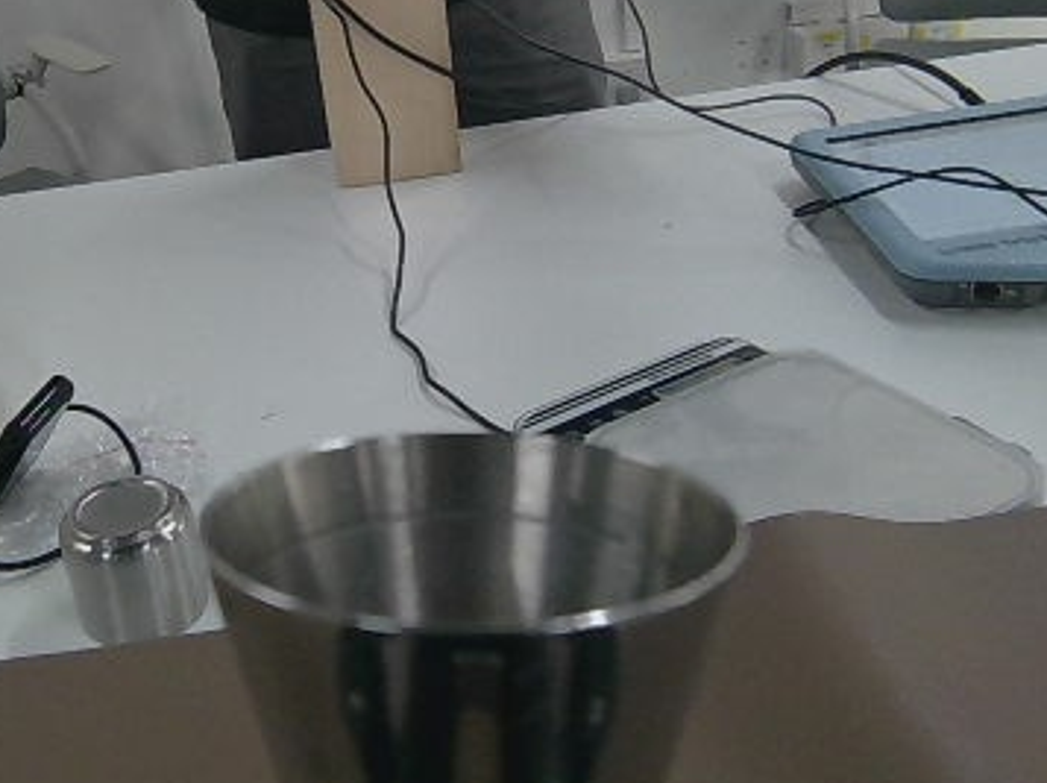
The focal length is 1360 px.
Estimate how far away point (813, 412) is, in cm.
61.2
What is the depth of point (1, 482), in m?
0.66
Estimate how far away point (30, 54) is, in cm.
201.0
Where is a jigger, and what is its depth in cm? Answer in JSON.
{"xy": [423, 675], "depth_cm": 17.5}
